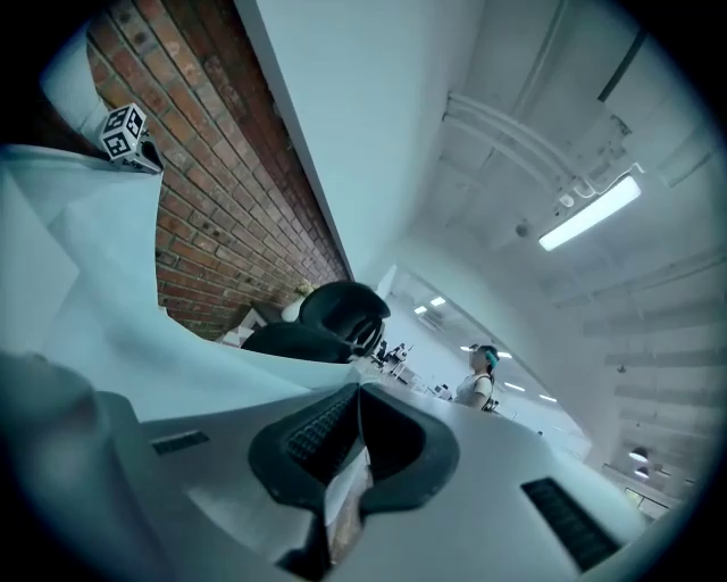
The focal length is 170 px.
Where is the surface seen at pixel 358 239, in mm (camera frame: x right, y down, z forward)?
(-40, -495, 1375)

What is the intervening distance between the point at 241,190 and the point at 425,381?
639.0 centimetres

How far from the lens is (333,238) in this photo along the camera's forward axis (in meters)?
1.257

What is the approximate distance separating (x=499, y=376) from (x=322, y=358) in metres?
4.794

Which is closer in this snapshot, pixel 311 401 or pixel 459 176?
pixel 311 401

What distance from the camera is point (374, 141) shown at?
2.271ft

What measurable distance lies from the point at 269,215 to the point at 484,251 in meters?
2.853

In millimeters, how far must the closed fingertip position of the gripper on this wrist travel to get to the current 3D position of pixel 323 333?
238

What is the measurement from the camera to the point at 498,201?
1.500m

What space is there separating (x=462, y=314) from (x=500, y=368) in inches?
98.39

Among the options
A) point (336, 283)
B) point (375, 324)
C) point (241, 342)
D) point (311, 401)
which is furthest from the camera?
point (241, 342)

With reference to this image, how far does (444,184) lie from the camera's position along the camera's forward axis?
1.793 m

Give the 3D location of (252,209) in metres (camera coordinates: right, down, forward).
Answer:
(-0.468, -0.378, 0.604)

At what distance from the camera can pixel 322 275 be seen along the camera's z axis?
1581 mm

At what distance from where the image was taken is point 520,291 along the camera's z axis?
2.158 meters

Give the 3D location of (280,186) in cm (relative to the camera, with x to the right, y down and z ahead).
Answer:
(-36.8, -49.5, 63.5)

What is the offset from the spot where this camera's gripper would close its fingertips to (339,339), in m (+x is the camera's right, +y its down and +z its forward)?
(-0.047, 0.037, 0.265)

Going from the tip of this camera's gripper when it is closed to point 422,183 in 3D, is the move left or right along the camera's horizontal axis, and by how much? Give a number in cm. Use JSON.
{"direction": "right", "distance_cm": 66.5}

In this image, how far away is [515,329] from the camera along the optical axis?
82.89 inches

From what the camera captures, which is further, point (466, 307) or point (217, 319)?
point (466, 307)

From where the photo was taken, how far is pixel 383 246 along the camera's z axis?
2102 mm

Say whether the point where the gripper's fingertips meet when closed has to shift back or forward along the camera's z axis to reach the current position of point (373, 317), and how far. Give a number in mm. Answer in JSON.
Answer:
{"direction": "forward", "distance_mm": 349}

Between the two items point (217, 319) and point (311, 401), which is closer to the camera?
point (311, 401)

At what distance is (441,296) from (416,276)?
0.465 meters

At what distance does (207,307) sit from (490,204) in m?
2.724

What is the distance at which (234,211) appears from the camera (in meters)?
0.542

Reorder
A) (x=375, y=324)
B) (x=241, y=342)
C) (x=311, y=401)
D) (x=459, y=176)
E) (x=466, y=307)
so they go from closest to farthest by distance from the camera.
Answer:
(x=311, y=401), (x=375, y=324), (x=241, y=342), (x=459, y=176), (x=466, y=307)
